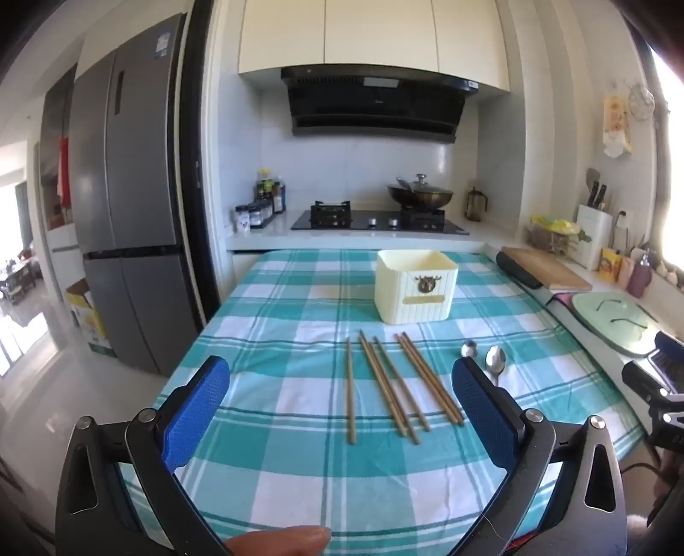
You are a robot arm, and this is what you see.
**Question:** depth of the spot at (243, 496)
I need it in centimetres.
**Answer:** 21.5 centimetres

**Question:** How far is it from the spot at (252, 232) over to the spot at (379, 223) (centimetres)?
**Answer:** 54.4 centimetres

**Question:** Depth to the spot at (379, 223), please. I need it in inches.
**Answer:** 44.6 inches

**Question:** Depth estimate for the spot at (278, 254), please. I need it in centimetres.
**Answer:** 93.3 centimetres

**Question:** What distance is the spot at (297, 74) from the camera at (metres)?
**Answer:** 0.849 metres

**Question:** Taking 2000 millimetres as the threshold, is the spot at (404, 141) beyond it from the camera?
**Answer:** no

